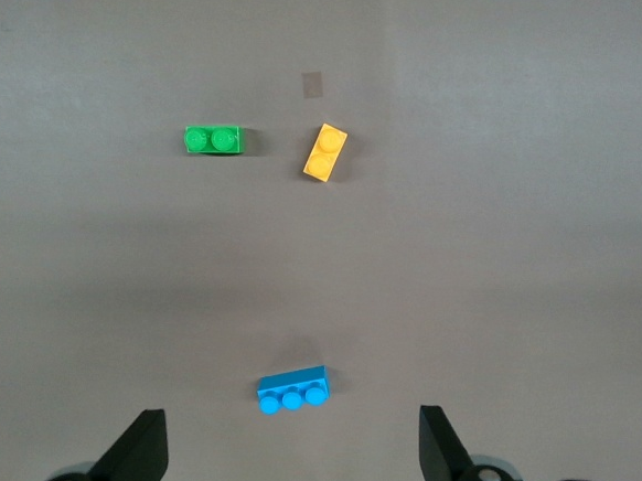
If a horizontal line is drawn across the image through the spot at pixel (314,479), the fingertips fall above it.
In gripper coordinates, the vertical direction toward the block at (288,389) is down.
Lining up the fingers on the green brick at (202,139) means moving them 129 mm left and 165 mm up.
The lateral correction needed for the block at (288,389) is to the left.
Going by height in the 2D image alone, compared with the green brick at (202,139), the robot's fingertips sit lower.
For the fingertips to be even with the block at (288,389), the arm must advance 400 mm.
